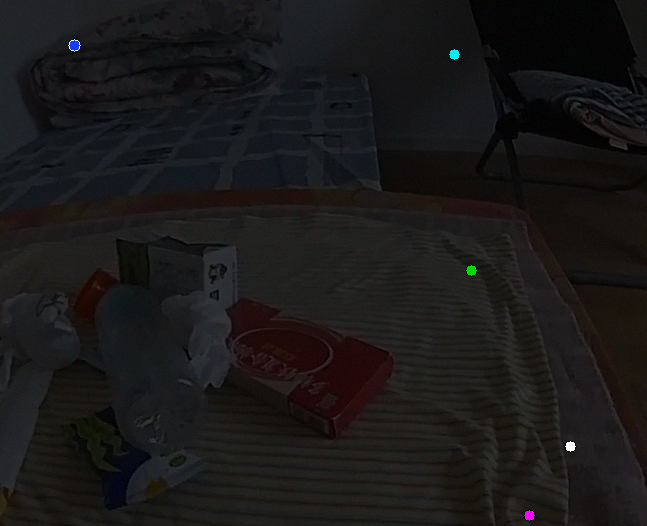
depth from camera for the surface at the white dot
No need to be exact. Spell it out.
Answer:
Thirty-three centimetres.
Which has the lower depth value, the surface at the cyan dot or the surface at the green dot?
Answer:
The surface at the green dot.
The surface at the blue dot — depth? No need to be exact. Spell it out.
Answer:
One hundred thirty-six centimetres.
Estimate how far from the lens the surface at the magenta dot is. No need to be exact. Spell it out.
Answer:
Twenty-eight centimetres.
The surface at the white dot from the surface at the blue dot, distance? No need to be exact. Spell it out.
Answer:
One hundred fifty-two centimetres.
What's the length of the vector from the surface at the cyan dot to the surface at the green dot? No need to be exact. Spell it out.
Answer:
One hundred forty-seven centimetres.
